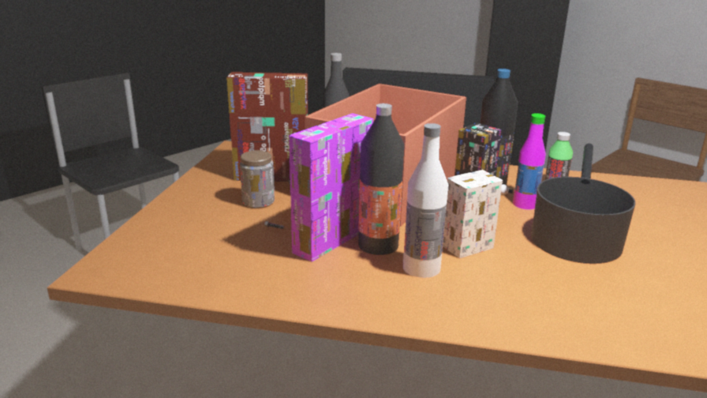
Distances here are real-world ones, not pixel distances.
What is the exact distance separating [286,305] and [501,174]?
28.75 inches

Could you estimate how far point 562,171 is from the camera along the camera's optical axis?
1.568m

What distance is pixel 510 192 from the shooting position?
1.552 meters

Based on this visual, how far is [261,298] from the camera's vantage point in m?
1.118

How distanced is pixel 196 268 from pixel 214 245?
0.093 metres

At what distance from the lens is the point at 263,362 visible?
91.89 inches

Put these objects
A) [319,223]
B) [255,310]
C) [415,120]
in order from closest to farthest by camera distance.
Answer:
[255,310] → [319,223] → [415,120]

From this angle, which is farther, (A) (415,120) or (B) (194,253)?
(A) (415,120)

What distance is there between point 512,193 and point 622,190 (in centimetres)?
29.3

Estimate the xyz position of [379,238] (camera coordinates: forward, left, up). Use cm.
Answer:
(125.4, -5.5, -8.3)

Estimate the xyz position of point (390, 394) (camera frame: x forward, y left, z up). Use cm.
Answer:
(219.0, -13.3, -71.0)

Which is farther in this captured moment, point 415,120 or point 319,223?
point 415,120

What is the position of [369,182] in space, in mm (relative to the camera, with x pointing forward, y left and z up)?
(1209, -32, 34)

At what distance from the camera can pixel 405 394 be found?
2.191m

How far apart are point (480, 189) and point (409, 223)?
0.566 feet

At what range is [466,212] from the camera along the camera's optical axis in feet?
4.007

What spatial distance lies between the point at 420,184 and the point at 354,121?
226 millimetres

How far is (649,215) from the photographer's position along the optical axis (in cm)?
147.1

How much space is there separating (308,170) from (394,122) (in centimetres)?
62.5

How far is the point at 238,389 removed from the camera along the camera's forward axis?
2.198 metres

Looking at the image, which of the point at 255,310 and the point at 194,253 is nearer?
the point at 255,310

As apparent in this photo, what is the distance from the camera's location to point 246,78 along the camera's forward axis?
1.503 m

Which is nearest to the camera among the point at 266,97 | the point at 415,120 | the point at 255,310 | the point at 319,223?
the point at 255,310
